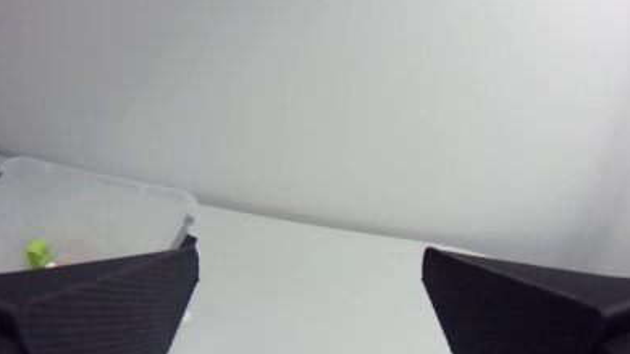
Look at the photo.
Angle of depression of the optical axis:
27°
